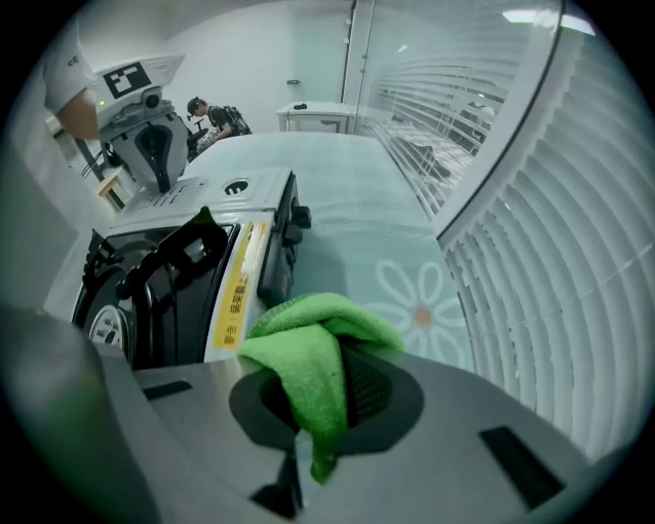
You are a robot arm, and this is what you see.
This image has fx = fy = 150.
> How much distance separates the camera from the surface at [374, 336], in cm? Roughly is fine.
10 centimetres
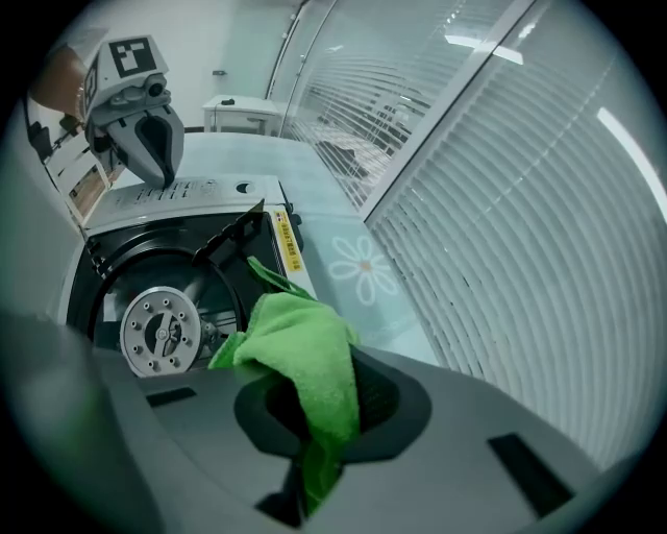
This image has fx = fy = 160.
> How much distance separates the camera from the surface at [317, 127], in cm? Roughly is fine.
56 centimetres
